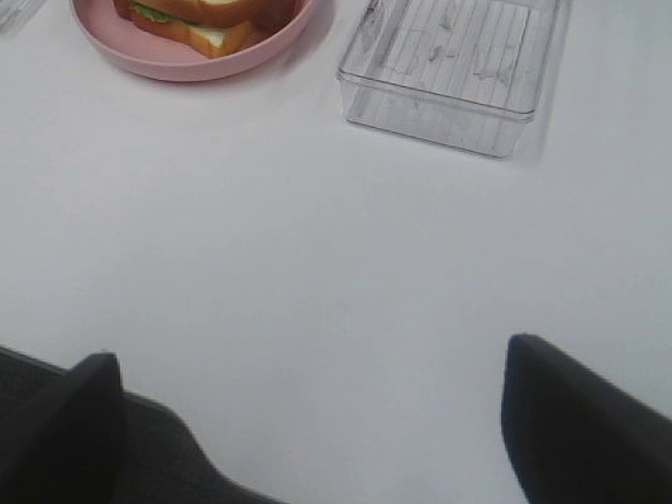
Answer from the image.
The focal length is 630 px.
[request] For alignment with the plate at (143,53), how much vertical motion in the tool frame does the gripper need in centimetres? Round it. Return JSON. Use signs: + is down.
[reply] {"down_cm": -2}
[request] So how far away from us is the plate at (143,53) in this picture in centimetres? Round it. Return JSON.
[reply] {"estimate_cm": 50}
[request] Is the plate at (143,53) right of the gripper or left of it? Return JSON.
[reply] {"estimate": "left"}
